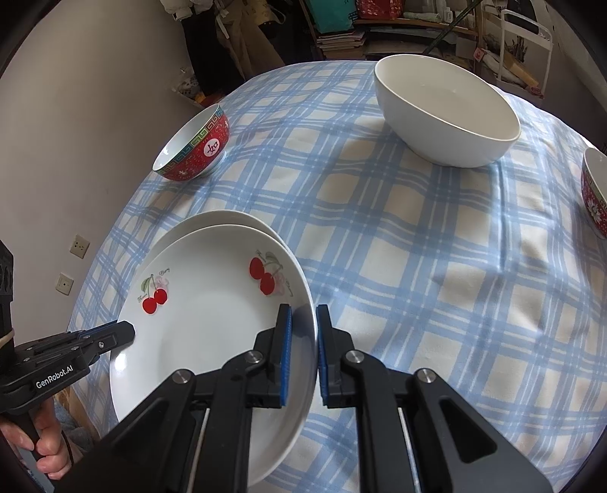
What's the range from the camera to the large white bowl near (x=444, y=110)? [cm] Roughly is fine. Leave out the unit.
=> 17
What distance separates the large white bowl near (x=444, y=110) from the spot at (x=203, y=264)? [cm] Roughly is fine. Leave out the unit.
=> 26
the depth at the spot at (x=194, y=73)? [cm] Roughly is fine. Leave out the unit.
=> 73
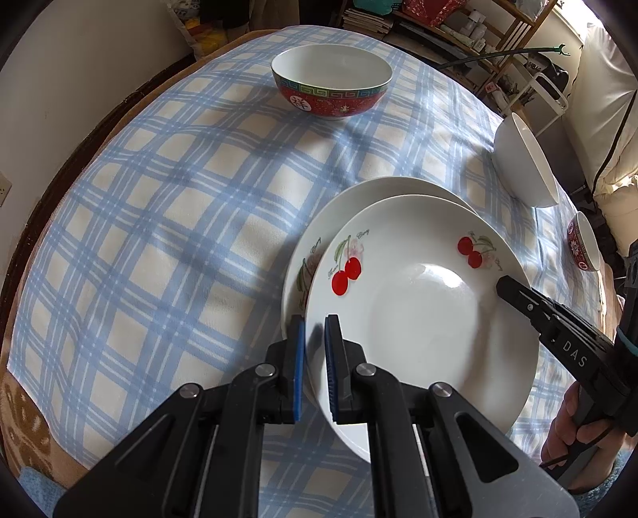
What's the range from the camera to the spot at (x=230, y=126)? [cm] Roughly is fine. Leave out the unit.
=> 19
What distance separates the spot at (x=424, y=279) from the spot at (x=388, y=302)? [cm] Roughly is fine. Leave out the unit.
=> 3
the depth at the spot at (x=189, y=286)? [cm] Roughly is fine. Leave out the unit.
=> 14
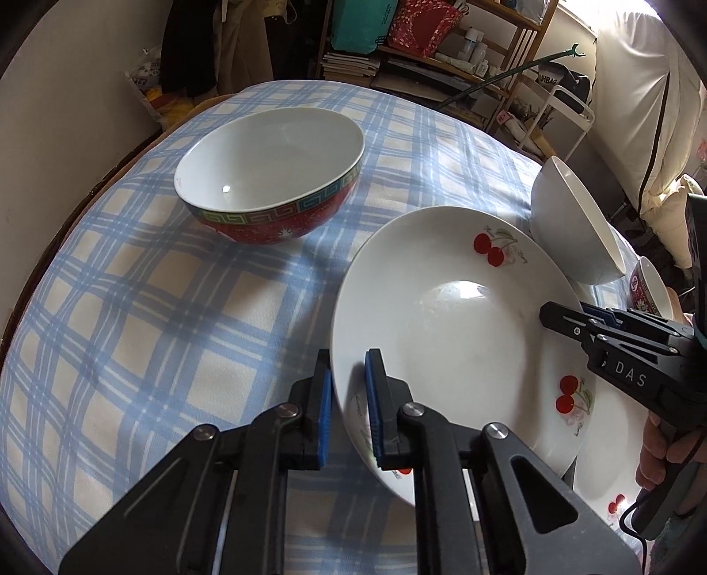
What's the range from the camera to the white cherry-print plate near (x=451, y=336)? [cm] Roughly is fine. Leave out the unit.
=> 15
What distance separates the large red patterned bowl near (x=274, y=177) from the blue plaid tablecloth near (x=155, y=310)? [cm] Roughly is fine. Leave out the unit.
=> 11
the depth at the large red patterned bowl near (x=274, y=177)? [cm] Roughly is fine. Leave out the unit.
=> 17
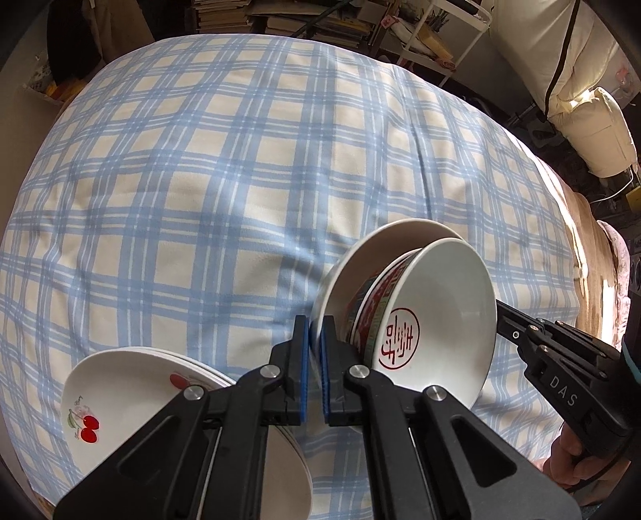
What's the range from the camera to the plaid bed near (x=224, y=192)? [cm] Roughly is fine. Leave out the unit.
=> 16
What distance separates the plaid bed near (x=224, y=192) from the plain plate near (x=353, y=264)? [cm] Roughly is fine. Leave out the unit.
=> 10
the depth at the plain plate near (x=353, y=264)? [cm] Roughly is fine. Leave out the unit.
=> 12
